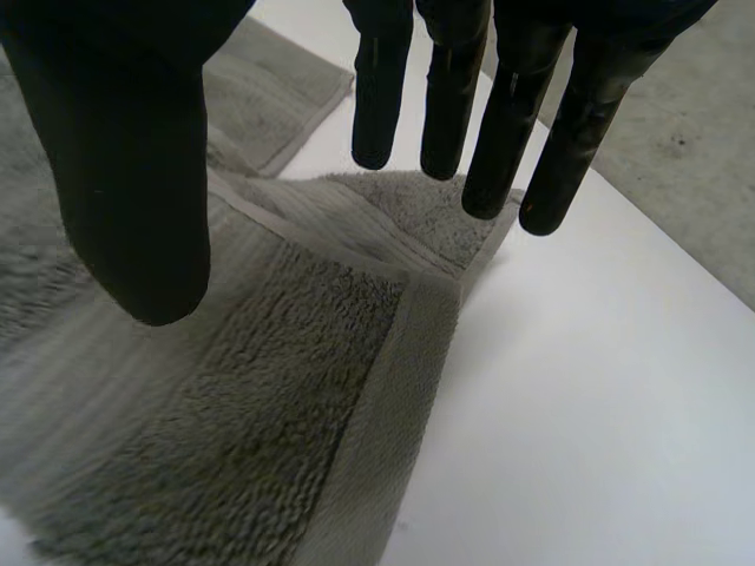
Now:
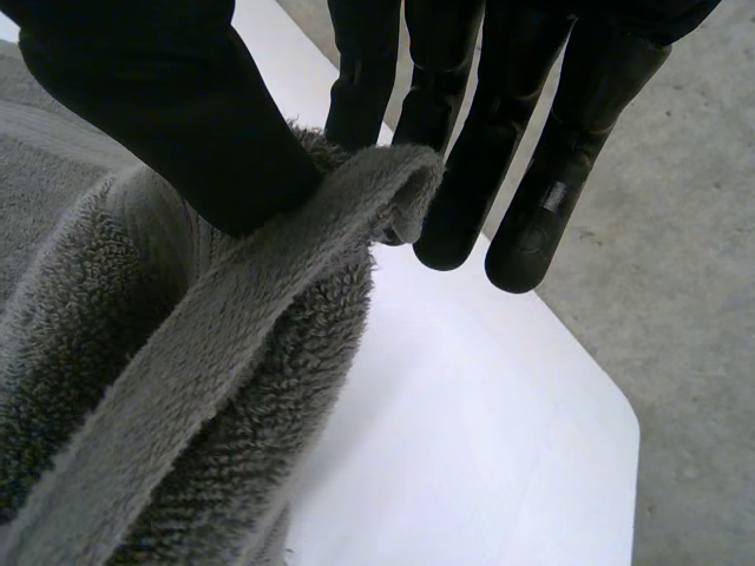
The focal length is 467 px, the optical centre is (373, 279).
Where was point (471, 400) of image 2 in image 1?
out of view
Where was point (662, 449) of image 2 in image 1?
out of view
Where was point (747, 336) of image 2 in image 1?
out of view
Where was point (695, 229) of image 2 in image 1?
out of view
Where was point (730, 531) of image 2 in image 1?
out of view
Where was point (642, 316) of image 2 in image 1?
out of view
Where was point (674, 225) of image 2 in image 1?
out of view
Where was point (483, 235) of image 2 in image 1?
[697, 265]
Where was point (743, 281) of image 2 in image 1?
out of view
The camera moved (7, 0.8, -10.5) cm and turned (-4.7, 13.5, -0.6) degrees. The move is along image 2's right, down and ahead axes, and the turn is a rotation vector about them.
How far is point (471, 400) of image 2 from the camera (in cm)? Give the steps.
In image 1: out of view, so can't triangulate
Depth ≈ 43.6 cm
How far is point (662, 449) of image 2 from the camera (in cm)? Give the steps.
In image 1: out of view, so can't triangulate
Depth ≈ 64.2 cm
